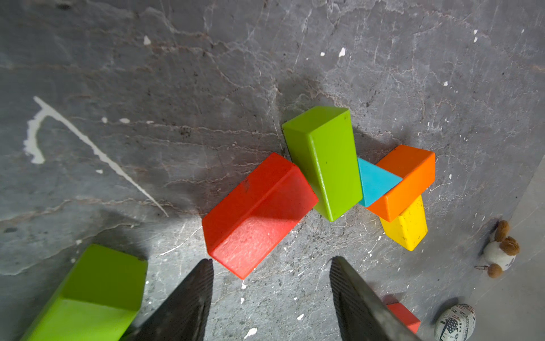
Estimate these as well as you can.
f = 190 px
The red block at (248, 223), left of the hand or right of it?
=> That's left.
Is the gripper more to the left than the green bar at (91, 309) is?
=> no
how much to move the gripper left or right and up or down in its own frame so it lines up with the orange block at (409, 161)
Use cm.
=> Move the gripper 11.2 centimetres right and 2.0 centimetres up.
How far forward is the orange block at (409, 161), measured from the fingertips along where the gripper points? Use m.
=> The orange block at (409, 161): 0.078 metres.
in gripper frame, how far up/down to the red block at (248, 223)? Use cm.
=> The up/down move of the end effector in its own frame that lines it up with the red block at (248, 223) is 2.2 centimetres up.
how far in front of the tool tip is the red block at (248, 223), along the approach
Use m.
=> 0.010 metres along the approach axis.
